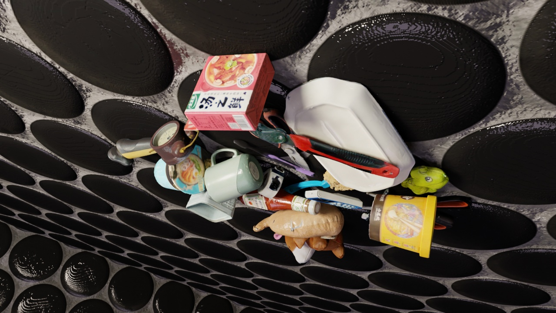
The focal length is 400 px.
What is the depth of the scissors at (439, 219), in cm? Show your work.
Edges: (367, 194), (468, 200)
True span across the line of sight ~ 21.6 cm
Span in pixels = sqrt((468 - 367)**2 + (200 - 194)**2) = 101 px
Depth = focal length * true span / span in pixels = 400 * 21.6 / 101 = 85.5 cm
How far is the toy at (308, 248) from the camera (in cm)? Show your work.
Edges: (290, 250), (343, 246)
True span across the line of sight ~ 14.8 cm
Span in pixels = sqrt((343 - 290)**2 + (250 - 246)**2) = 53 px
Depth = focal length * true span / span in pixels = 400 * 14.8 / 53 = 111.7 cm
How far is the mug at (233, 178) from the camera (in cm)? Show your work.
Edges: (204, 176), (263, 176)
True span across the line of sight ~ 13.0 cm
Span in pixels = 263 - 204 = 59 px
Depth = focal length * true span / span in pixels = 400 * 13.0 / 59 = 88.1 cm
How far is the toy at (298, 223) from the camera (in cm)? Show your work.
Edges: (254, 225), (343, 225)
True span across the line of sight ~ 21.2 cm
Span in pixels = 343 - 254 = 89 px
Depth = focal length * true span / span in pixels = 400 * 21.2 / 89 = 95.3 cm
